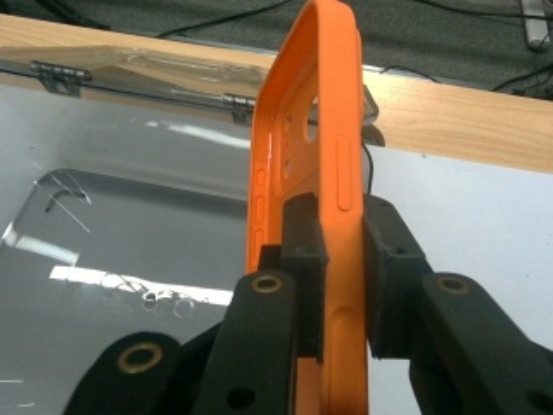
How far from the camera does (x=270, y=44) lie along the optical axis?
4.321 ft

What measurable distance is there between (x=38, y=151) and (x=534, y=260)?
1.233 feet

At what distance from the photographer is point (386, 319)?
0.075m

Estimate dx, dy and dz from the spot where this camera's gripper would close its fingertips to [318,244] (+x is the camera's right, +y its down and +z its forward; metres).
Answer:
(-0.007, 0.001, -0.033)

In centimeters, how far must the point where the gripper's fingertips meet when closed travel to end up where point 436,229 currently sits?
18.5

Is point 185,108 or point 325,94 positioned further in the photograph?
point 185,108

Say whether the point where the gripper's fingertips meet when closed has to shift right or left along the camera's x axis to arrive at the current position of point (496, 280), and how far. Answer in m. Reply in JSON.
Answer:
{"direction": "right", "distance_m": 0.136}

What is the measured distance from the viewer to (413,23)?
1.324m

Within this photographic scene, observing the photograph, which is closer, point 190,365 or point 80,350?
point 190,365

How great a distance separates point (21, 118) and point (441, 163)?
33.6 cm

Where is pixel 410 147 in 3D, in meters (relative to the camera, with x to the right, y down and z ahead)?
(0.117, -0.052, 0.320)

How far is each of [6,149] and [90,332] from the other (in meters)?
0.164

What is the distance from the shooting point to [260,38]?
132.8cm

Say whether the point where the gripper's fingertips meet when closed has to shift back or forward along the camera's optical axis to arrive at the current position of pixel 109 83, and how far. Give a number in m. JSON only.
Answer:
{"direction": "forward", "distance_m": 0.092}

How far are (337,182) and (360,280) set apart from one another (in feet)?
0.079

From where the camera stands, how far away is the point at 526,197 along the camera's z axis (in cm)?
27.4

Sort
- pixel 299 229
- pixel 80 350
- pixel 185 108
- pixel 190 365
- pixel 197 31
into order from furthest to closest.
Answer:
pixel 197 31
pixel 80 350
pixel 185 108
pixel 299 229
pixel 190 365

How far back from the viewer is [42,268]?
0.840 feet

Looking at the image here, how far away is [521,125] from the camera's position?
33.1 centimetres

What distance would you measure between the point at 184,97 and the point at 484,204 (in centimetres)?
22.5

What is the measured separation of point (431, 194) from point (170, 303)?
0.660 feet

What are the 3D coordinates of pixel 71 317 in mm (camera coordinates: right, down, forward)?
(-127, 69, 242)

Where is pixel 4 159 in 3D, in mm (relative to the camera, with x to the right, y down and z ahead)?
(-204, -36, 295)

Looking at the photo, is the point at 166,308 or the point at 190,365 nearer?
the point at 190,365

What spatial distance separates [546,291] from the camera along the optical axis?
0.245 metres

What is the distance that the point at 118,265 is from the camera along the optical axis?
257 mm

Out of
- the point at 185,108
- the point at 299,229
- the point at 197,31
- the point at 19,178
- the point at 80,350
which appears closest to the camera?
the point at 299,229
